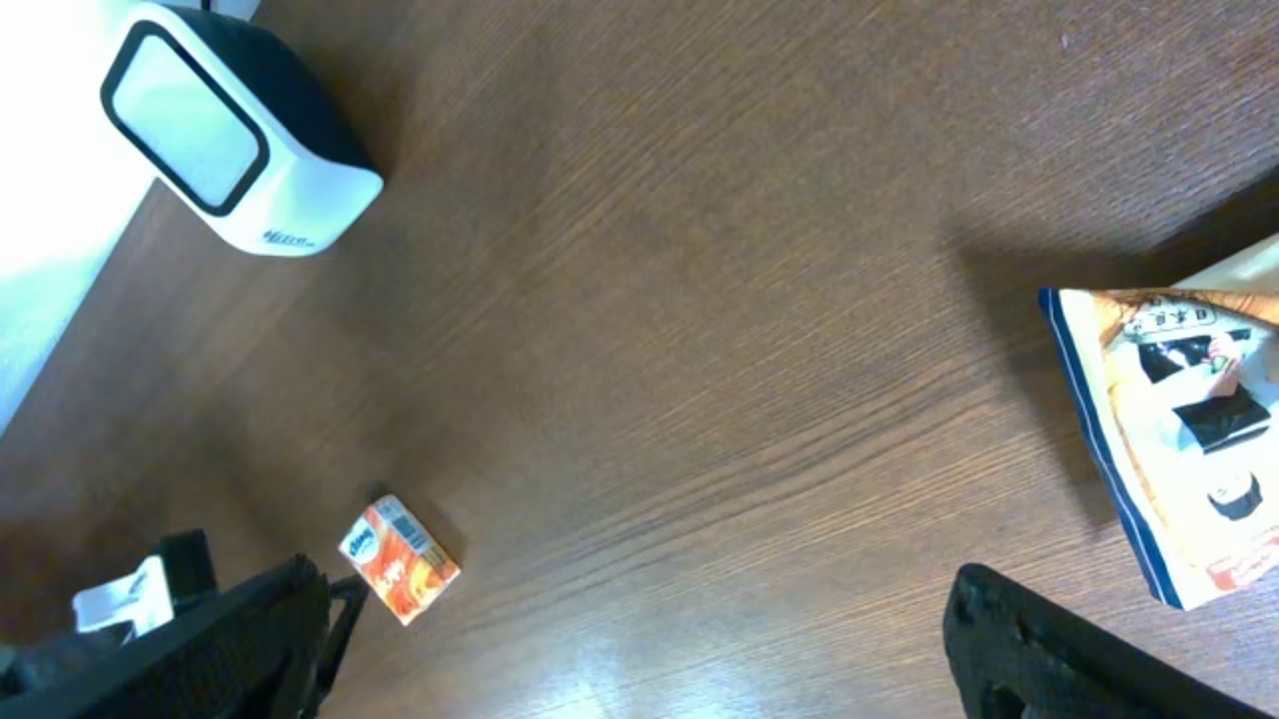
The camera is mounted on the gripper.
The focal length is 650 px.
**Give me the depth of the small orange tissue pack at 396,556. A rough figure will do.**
~44 cm

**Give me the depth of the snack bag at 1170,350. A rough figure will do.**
~21 cm

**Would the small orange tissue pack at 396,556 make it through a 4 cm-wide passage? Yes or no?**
no

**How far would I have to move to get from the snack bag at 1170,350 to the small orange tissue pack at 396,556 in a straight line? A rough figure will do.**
~43 cm

